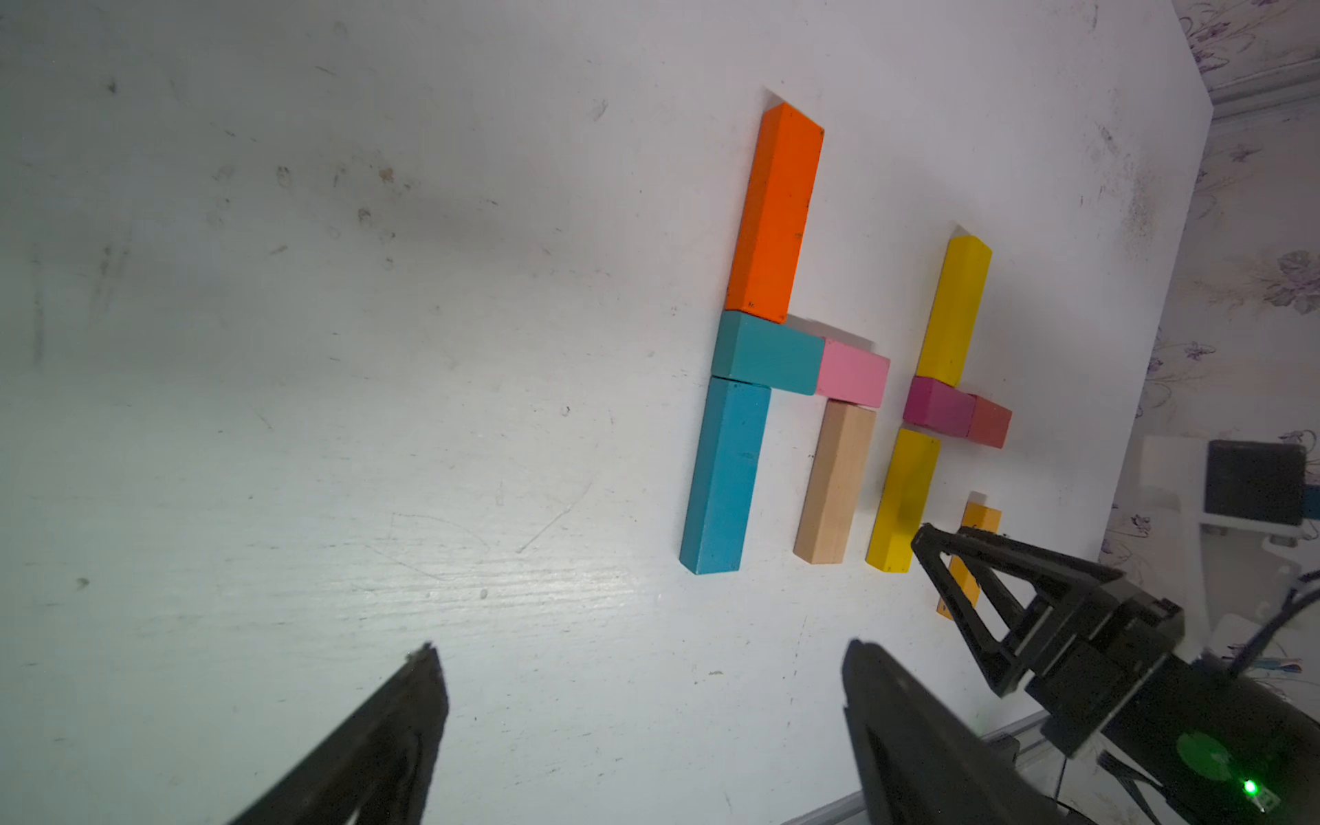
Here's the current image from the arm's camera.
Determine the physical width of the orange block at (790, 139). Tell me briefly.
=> 0.031m, roughly.
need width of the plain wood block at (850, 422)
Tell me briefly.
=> It's about 0.032m across.
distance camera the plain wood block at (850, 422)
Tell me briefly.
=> Around 0.264m.
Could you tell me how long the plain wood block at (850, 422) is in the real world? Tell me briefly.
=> 0.089m or so.
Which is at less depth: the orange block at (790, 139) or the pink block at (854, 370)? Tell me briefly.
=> Going with the orange block.
